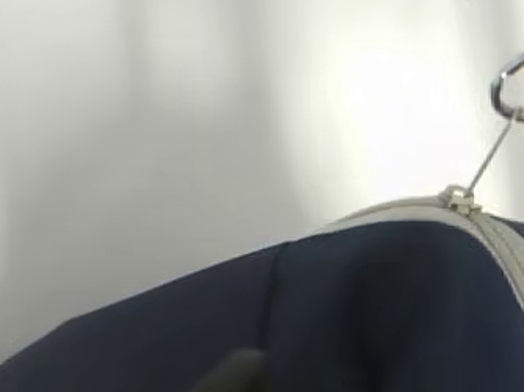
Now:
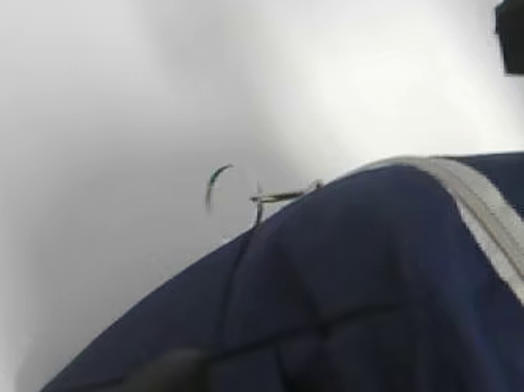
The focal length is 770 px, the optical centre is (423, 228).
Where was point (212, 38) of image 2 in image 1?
out of view
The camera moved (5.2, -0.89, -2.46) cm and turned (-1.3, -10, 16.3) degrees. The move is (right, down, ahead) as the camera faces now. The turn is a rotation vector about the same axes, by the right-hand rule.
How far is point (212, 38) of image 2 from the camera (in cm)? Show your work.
In image 1: out of view, so can't triangulate
Depth by eye ≈ 36.5 cm
